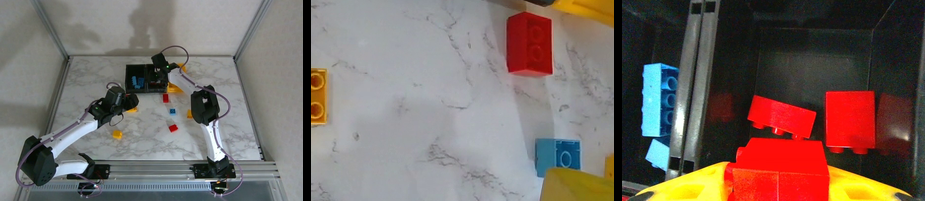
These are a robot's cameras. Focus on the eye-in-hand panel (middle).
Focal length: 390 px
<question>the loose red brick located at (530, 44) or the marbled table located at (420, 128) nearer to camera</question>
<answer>the marbled table</answer>
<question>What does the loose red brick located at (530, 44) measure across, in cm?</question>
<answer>about 3.8 centimetres</answer>
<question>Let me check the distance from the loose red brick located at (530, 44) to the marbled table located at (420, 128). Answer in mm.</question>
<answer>about 117 millimetres</answer>
